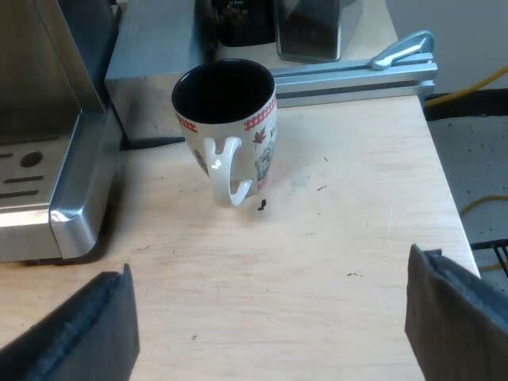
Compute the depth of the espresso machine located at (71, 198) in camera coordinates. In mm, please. Roughly 382mm from the viewpoint.
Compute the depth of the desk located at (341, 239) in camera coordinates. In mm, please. Roughly 403mm from the viewpoint.
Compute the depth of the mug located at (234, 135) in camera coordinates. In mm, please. Roughly 362mm from the viewpoint.
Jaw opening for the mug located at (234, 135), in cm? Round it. It measures about 7cm.
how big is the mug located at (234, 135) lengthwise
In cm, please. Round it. 12cm.
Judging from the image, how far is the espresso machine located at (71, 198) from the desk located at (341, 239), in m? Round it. roughly 0.22m
